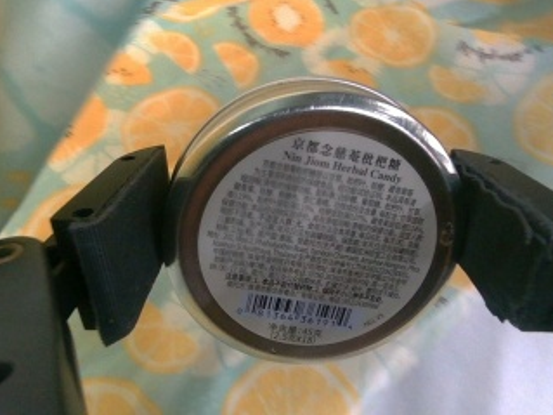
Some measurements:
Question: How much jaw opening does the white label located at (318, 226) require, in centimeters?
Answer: About 5.8 centimeters, judging by the image.

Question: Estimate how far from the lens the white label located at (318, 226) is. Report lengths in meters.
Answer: That's 0.090 meters.

